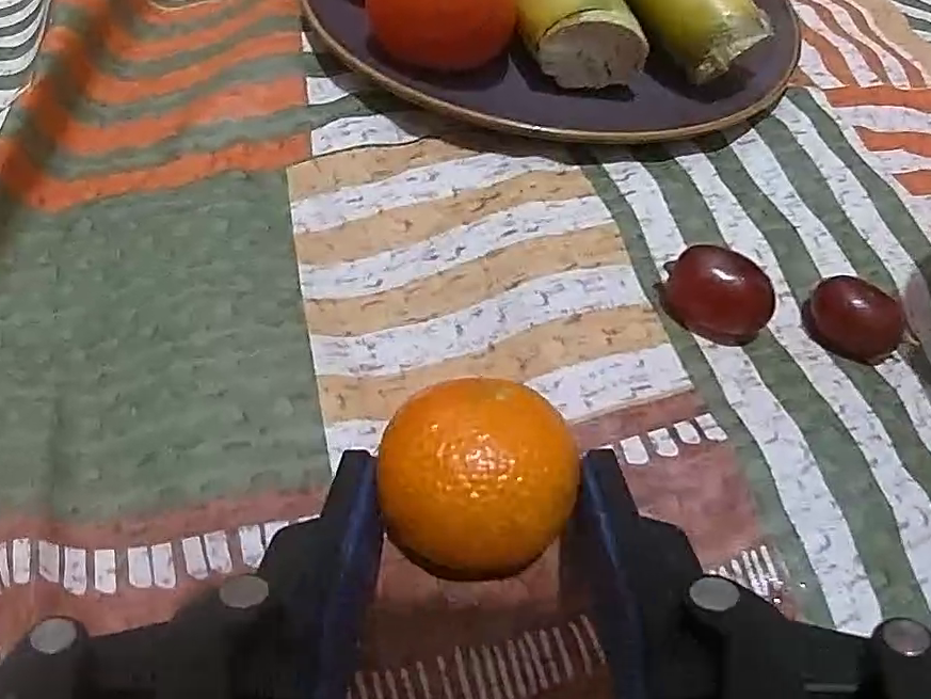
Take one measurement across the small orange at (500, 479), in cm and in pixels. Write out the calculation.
Physical size ≈ 3.5 cm
Edges: (376, 479), (579, 479)
Size in pixels = 579 - 376 = 203 px
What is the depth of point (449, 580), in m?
0.118
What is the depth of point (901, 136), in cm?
21.1
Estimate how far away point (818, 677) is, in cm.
6.1
